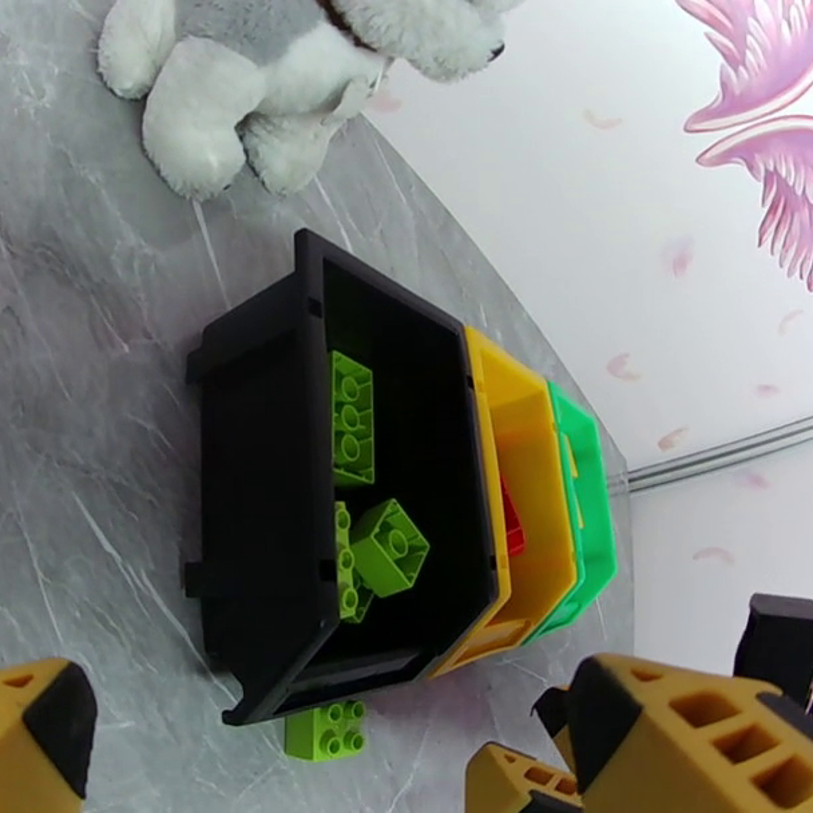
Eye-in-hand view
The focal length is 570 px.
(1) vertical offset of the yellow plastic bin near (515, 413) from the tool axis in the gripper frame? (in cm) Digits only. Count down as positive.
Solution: 9
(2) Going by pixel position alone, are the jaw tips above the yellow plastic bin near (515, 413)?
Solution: no
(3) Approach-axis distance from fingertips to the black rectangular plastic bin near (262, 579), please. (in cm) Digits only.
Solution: 8
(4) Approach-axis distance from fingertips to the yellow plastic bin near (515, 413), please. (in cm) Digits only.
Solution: 28
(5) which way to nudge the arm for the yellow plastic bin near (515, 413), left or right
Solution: right
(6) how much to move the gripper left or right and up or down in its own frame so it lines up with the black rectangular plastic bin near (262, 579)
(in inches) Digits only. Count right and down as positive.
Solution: (-1, 2)
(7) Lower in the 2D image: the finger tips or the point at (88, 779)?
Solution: the point at (88, 779)
